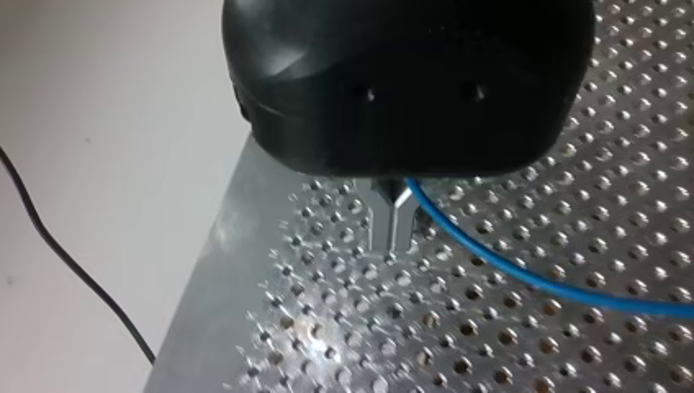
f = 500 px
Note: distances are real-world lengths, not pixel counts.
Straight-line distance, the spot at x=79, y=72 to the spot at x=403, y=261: 59 in.
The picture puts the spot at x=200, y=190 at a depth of 47 in.
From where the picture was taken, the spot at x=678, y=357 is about 10 in away.
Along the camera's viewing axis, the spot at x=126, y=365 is 38 in out.
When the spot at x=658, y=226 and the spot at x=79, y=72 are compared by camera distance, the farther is the spot at x=79, y=72.
